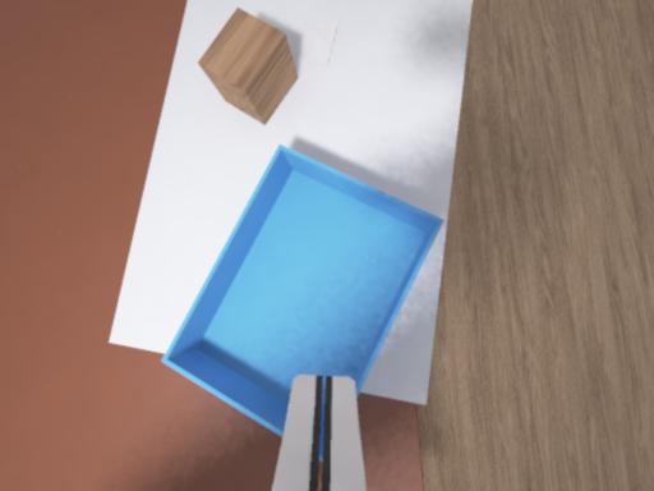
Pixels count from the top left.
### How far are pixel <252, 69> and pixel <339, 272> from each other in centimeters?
24.8

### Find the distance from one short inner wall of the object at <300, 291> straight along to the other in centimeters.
25.0

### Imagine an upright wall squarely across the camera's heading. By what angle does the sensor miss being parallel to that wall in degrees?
80

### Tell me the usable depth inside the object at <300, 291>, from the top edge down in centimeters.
6.2

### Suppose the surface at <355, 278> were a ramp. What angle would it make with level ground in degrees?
0

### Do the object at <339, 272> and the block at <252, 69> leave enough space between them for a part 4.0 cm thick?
yes

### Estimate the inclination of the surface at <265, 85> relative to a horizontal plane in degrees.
90

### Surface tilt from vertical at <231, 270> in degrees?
1

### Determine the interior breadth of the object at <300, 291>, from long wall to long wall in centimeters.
18.2

